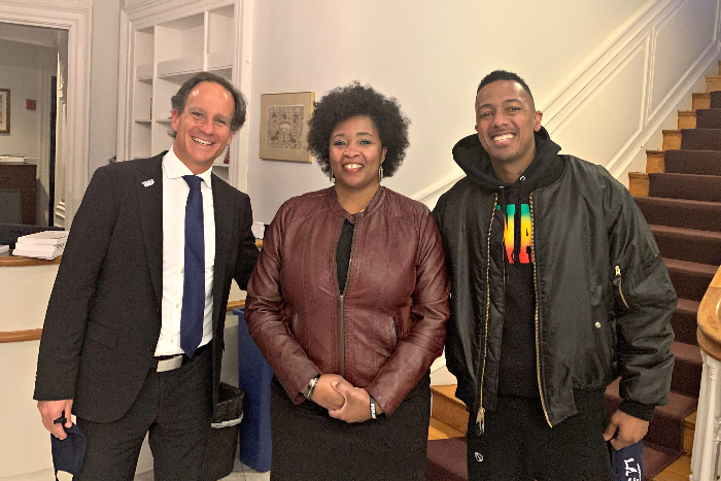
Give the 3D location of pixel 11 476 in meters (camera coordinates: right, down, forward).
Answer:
(-1.61, 1.09, 2.72)

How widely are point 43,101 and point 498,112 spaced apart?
9.00 meters

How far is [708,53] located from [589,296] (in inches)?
205

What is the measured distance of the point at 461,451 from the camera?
2865 mm

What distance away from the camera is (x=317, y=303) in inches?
63.8

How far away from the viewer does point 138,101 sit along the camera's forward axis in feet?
19.4

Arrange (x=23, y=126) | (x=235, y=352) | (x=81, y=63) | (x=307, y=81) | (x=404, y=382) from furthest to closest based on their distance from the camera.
(x=23, y=126)
(x=81, y=63)
(x=307, y=81)
(x=235, y=352)
(x=404, y=382)

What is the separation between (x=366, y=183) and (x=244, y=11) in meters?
3.25

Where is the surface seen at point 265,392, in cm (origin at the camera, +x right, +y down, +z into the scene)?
(-50, 80, 309)

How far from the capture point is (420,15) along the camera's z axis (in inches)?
140

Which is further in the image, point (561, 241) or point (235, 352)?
point (235, 352)

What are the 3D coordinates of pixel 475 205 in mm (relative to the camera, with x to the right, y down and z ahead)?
(338, -103, 1733)

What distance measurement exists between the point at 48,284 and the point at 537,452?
2.22 m

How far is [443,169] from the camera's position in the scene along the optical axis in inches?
145

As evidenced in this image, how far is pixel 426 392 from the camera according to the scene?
1.73 m

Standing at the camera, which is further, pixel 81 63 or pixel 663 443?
pixel 81 63

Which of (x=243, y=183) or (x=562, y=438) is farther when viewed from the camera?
(x=243, y=183)

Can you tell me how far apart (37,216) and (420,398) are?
851 centimetres

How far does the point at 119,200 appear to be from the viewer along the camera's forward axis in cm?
174

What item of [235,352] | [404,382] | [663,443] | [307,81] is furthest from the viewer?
[307,81]

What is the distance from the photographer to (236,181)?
458 centimetres

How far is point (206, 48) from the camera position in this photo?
16.0 ft

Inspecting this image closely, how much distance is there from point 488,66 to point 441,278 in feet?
8.20
